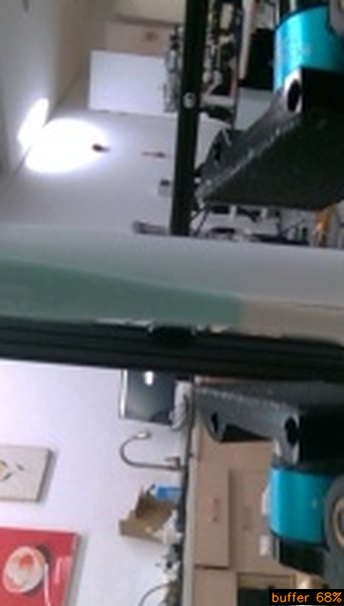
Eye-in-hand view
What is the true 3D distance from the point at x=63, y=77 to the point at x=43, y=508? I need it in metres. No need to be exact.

4.3 m

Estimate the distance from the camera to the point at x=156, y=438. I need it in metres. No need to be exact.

3.6 m

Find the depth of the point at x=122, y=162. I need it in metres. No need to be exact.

5.6 m

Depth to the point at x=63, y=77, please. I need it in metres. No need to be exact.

6.0 m

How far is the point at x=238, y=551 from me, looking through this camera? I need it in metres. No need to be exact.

2.7 m

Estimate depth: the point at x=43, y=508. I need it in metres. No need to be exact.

3.3 m

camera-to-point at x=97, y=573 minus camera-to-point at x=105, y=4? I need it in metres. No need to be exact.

-2.9 m

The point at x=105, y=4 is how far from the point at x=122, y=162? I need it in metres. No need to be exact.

1.5 m

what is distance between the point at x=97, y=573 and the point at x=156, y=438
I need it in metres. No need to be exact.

0.9 m

